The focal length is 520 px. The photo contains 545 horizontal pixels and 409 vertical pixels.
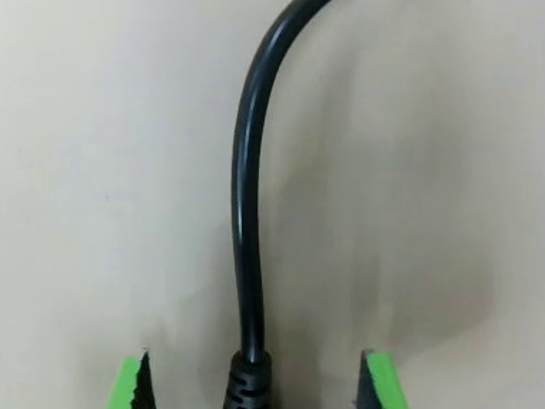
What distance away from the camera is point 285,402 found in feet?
0.539

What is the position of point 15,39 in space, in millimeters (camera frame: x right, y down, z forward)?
(-81, -54, 145)

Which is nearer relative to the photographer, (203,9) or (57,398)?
(203,9)

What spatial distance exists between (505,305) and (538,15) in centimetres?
9.5

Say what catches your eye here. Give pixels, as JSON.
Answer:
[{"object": "cable", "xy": [249, 182]}]

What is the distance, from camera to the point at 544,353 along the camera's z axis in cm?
16.2

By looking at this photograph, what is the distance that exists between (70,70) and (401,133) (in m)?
0.102

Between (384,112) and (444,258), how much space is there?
0.161 feet

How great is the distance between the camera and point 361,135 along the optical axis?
0.492ft

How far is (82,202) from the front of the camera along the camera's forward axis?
0.153 metres

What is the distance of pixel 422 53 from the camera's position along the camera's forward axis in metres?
0.146

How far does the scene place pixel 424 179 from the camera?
0.152 meters

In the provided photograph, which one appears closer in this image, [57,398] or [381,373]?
[381,373]

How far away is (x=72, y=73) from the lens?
147 mm

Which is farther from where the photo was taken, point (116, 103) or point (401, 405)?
point (116, 103)

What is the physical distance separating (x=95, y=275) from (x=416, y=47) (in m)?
0.122

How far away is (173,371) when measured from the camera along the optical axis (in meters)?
0.163

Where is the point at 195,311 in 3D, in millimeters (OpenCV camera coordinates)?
(-24, 33, 159)
